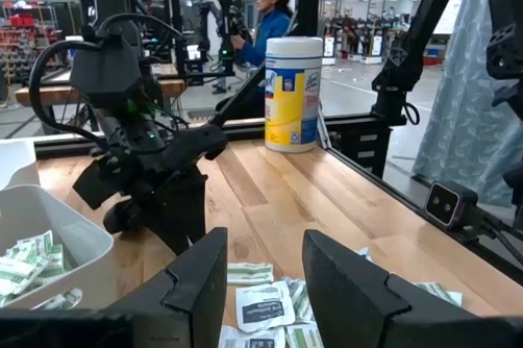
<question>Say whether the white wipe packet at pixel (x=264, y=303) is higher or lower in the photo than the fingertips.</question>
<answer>lower</answer>
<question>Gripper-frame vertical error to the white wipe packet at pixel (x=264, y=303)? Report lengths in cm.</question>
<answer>down by 13.9</answer>
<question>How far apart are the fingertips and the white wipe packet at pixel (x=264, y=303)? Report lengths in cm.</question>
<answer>20.5</answer>
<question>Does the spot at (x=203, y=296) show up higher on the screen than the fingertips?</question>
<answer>no</answer>
